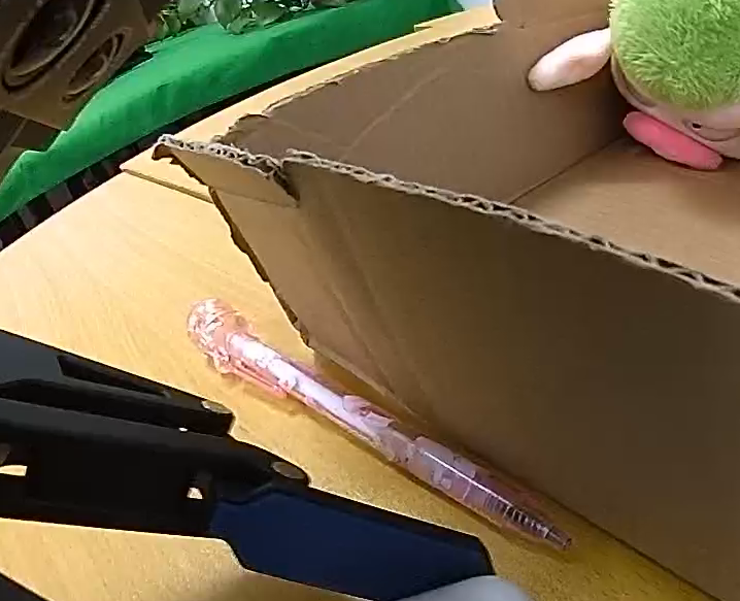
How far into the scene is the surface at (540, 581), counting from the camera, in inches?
4.9 inches.
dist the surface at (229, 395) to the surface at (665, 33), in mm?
195 millimeters.
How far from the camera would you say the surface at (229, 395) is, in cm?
21.4 centimeters.
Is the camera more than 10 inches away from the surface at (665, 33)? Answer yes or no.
No.
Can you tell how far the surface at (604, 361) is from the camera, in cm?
8.7 centimeters.
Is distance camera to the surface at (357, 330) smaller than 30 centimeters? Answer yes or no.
Yes.
